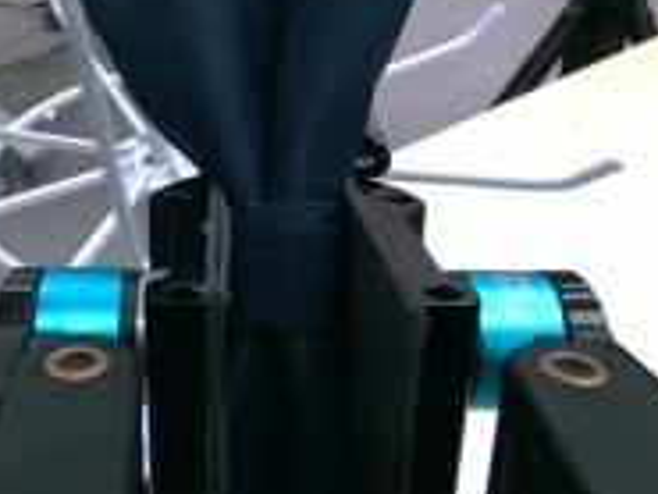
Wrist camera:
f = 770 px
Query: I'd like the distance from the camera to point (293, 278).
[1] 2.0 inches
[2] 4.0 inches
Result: [2] 4.0 inches
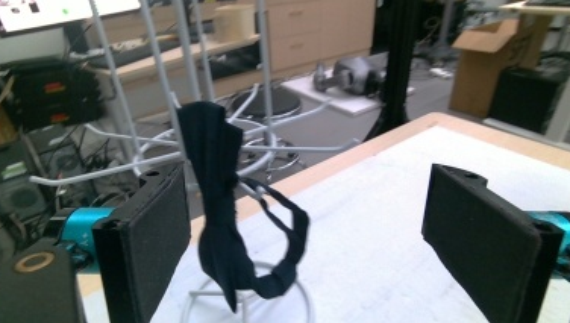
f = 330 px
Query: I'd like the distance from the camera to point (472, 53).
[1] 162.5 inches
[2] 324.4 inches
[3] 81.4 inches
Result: [3] 81.4 inches
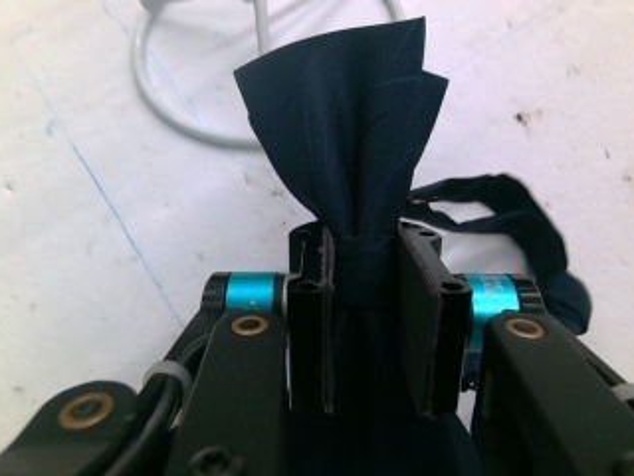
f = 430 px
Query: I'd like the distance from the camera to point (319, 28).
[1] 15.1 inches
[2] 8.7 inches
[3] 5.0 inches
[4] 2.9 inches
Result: [2] 8.7 inches
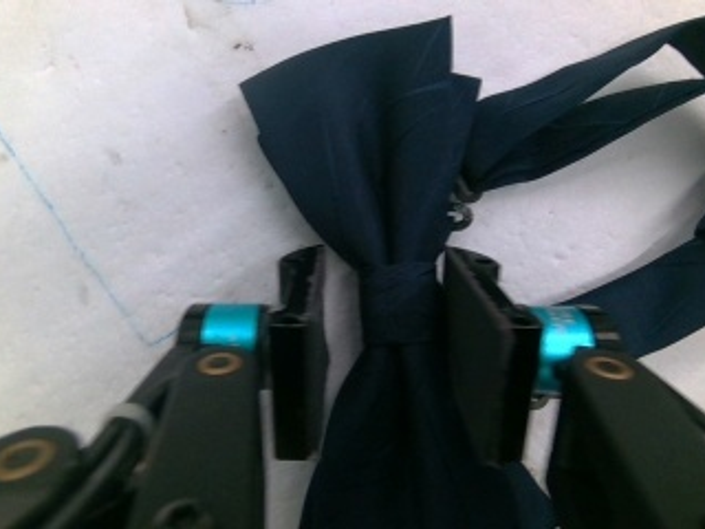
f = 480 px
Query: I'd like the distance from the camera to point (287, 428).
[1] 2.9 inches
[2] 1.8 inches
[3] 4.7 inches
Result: [1] 2.9 inches
